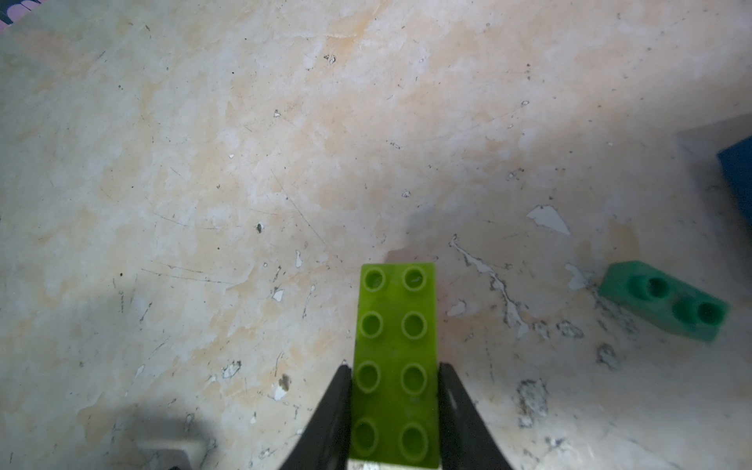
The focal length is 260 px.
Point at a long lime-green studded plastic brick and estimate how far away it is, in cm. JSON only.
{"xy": [395, 366], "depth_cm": 8.6}
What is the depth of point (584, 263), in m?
0.125
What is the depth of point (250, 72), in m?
0.207
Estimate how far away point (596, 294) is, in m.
0.122
